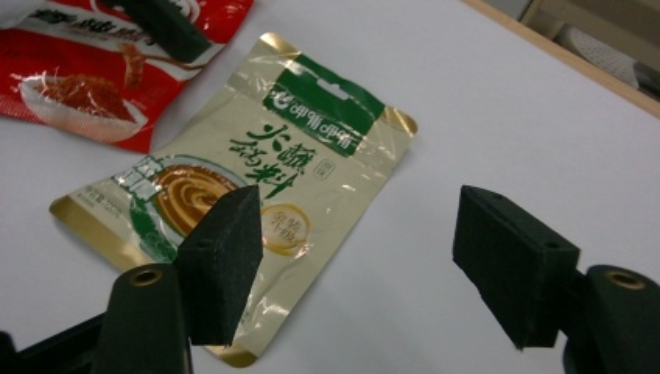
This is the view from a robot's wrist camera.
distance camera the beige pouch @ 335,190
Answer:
Roughly 0.20 m from the viewpoint.
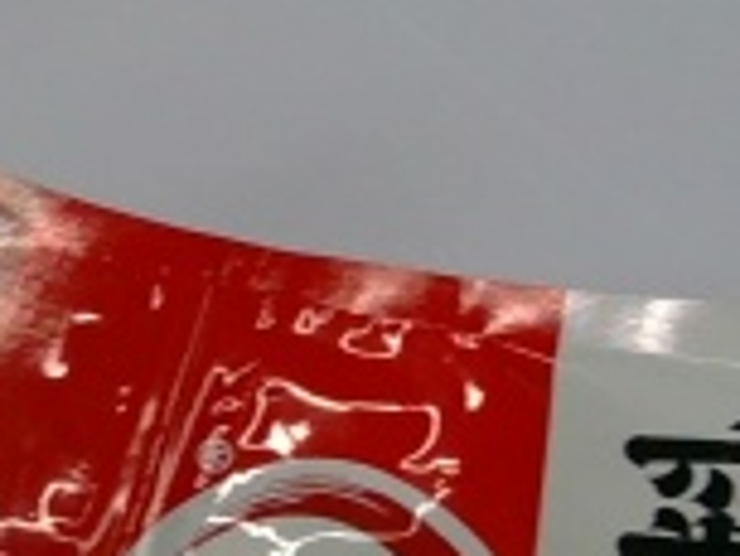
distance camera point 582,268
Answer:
Roughly 0.18 m from the viewpoint.
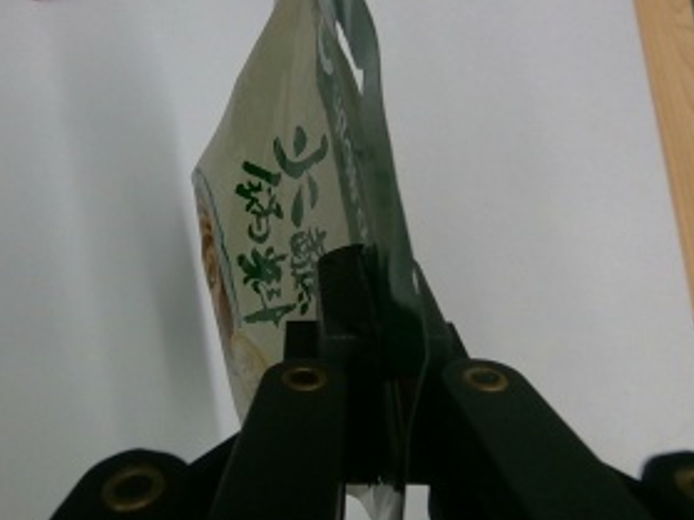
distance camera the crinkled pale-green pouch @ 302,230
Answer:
Roughly 0.13 m from the viewpoint.
